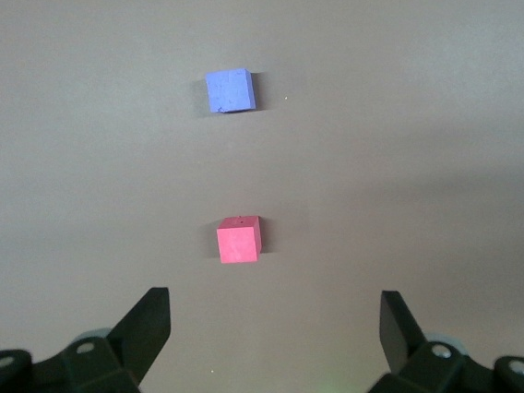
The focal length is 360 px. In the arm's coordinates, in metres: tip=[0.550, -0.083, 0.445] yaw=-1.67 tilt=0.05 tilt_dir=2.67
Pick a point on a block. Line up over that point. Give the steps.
Block: at (231, 90)
Where the gripper would land: (297, 175)
Gap right in the image: about -0.095 m
Gap up in the image: about 0.137 m
Image right, in the arm's axes = (cos(yaw), sin(yaw)) = (cos(-1.67), sin(-1.67)) = (-0.099, -0.995)
Image up, in the arm's axes = (-sin(yaw), cos(yaw)) = (0.995, -0.099)
Move = gap right * image right + gap up * image up = -0.095 * (-0.099, -0.995) + 0.137 * (0.995, -0.099) = (0.146, 0.081) m
Goal = tip + move = (0.550, -0.083) + (0.146, 0.081) = (0.696, -0.002) m
Distance to move = sqrt(0.146^2 + 0.081^2) = 0.167 m
Lined up before the move (within 0.02 m)? 0.167 >= 0.02, so no
